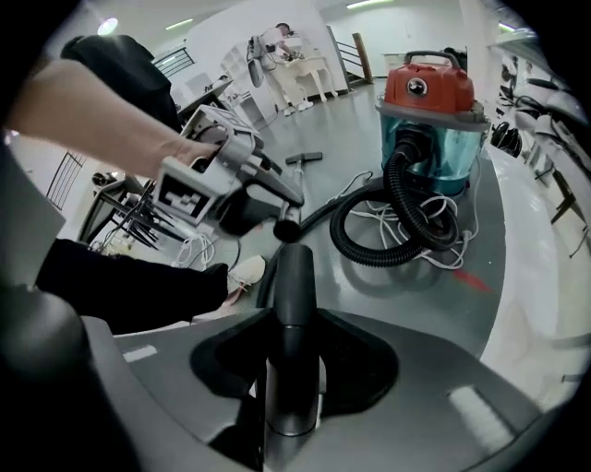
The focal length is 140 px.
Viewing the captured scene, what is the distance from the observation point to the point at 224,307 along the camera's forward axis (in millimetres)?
521

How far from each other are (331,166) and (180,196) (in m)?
0.776

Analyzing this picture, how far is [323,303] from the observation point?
0.392m

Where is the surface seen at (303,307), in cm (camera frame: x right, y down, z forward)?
(0.6, 5.0, 9.7)

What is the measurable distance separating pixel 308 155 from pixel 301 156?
48 millimetres

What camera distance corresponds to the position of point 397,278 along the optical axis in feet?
1.106

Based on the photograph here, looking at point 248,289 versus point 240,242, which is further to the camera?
point 240,242

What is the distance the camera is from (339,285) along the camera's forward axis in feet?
1.316

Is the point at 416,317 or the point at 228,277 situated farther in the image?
the point at 228,277

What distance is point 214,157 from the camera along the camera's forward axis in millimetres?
120

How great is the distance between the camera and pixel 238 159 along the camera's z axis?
0.413ft

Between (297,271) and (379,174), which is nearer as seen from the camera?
(297,271)

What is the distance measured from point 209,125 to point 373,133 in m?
1.086

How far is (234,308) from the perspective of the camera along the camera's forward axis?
0.505 metres

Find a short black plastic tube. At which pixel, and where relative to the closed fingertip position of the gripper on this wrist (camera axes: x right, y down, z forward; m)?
(294,276), offset (0.006, -0.025, -0.001)

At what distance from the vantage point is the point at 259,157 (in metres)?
0.165

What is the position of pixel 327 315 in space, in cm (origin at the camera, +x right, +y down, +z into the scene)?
(2.2, 5.4, 9.0)

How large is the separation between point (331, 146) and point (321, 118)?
804 millimetres
